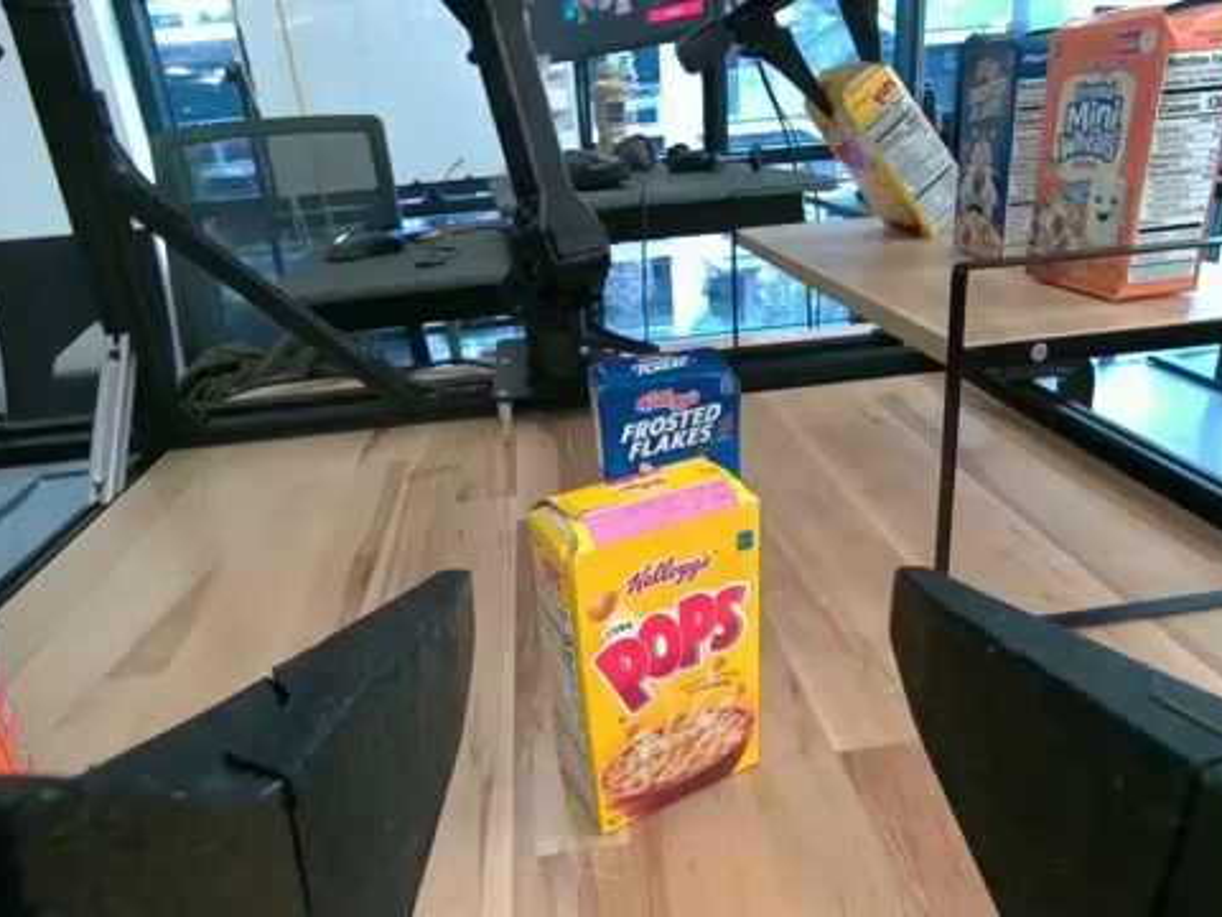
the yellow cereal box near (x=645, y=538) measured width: 3.1 inches
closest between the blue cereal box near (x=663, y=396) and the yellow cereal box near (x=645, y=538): the yellow cereal box
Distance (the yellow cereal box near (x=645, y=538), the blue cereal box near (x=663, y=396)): 6.5 inches
